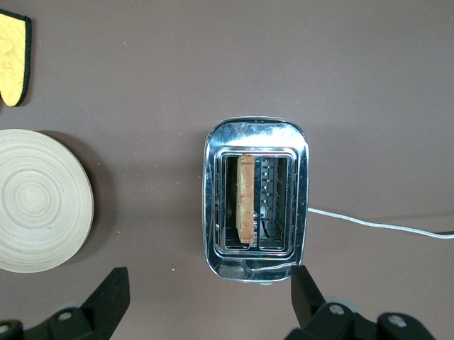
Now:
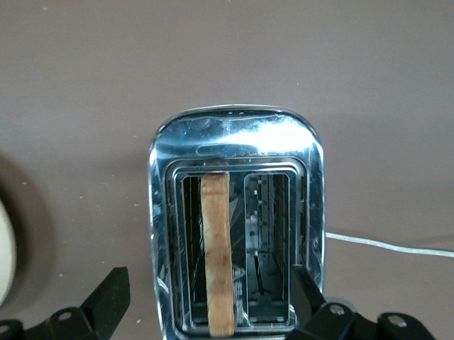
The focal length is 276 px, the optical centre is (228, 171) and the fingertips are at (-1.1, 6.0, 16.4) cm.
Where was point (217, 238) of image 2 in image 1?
[247, 187]
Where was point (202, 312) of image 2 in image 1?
[230, 243]
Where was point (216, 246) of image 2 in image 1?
[247, 192]
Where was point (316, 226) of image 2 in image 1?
[303, 189]
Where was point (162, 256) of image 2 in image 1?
[211, 203]
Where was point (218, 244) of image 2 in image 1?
[248, 190]
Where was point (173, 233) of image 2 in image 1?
[217, 190]
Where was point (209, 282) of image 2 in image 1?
[242, 212]
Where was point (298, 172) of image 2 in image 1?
[293, 157]
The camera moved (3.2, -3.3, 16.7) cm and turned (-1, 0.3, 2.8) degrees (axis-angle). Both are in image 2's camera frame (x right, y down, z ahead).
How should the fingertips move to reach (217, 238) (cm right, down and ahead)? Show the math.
Same point in image 1: (247, 187)
Lens distortion: small
Corrected for the turn = (247, 187) rotated by (1, -0.3, -2.8) degrees = (246, 181)
Parallax in y = 181 - 238 = -57 px
Pixels from centre = 181 - 171 = 10 px
Depth = (focal length × move down - pixels from centre × move ahead) / parallax = (276 × (-3.3) - 10 × 16.7) / (-57) = (-910.8 - 167) / (-57) = -1077.8 / (-57) = 18.9 cm
Right of the camera = (x - centre x) × depth / focal length = (217 - 228) × 18.9 / 276 = -0.8 cm
Down from the camera = (y - centre y) × depth / focal length = (238 - 171) × 18.9 / 276 = 4.6 cm
Offset = (right, down, depth) - fingertips = (-0.8, 4.6, 18.9) - (-1.1, 6.0, 16.4) = (0.3, -1.4, 2.5) cm
Is that point where the fingertips would close? no
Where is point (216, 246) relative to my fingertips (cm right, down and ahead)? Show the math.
Same point in image 1: (247, 192)
Lens distortion: small
Corrected for the turn = (247, 192) rotated by (1, -0.3, -2.8) degrees = (246, 186)
Parallax in y = 186 - 246 = -60 px
Pixels from centre = 186 - 171 = 15 px
Depth = (focal length × move down - pixels from centre × move ahead) / parallax = (276 × (-3.3) - 15 × 16.7) / (-60) = (-910.8 - 250.5) / (-60) = -1161.3 / (-60) = 19.4 cm
Right of the camera = (x - centre x) × depth / focal length = (216 - 228) × 19.4 / 276 = -0.8 cm
Down from the camera = (y - centre y) × depth / focal length = (246 - 171) × 19.4 / 276 = 5.3 cm
Offset = (right, down, depth) - fingertips = (-0.8, 5.3, 19.4) - (-1.1, 6.0, 16.4) = (0.3, -0.7, 3.0) cm
Is that point where the fingertips would close? no
